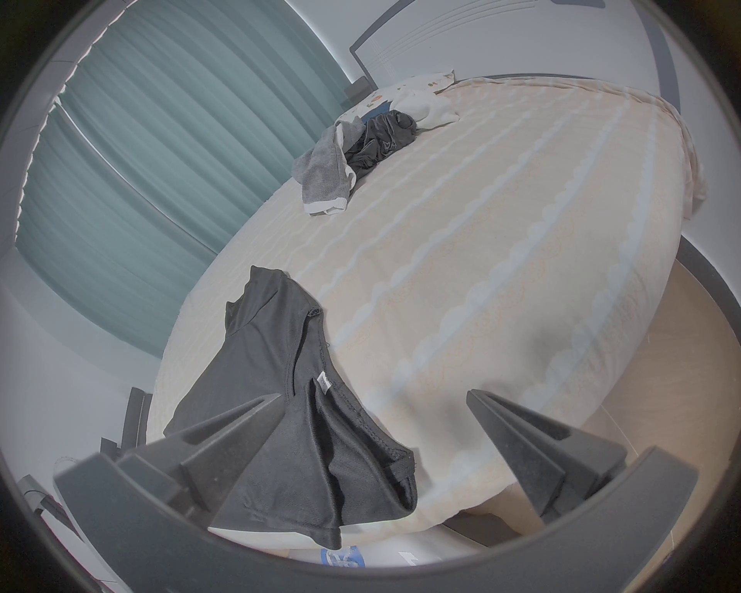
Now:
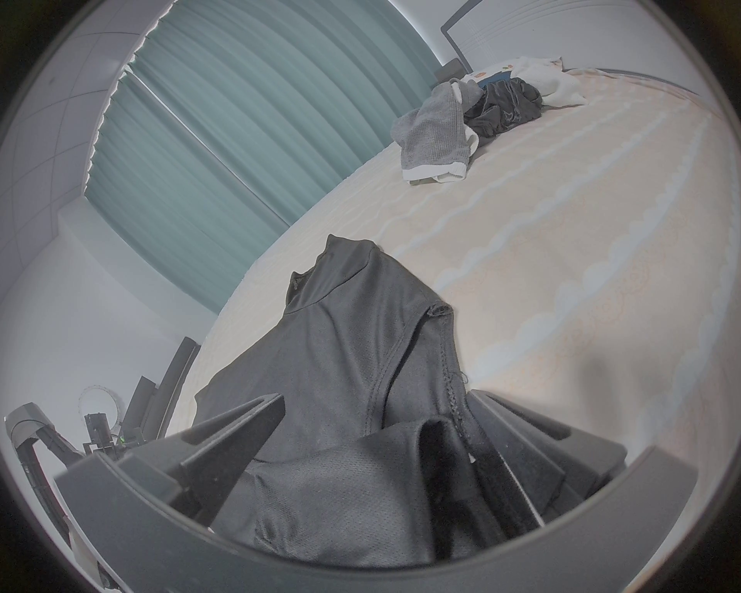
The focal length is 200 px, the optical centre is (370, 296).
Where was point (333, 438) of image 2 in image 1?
hidden
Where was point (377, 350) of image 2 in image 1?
[287, 343]
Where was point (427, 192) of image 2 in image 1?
[320, 223]
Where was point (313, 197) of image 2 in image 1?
[236, 222]
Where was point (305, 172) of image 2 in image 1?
[226, 198]
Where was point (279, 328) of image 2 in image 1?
[224, 349]
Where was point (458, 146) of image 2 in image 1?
[341, 183]
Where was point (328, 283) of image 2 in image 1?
[255, 306]
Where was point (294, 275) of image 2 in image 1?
[228, 304]
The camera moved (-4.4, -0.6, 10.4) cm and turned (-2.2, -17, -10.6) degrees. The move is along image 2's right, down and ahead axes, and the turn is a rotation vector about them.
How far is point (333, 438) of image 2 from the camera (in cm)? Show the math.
Match in image 1: hidden, so can't triangulate
Depth by eye: about 12.5 cm
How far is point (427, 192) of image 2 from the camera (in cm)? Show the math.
Match in image 1: (320, 223)
Lens distortion: too large to triangulate
Depth by eye: about 27.8 cm
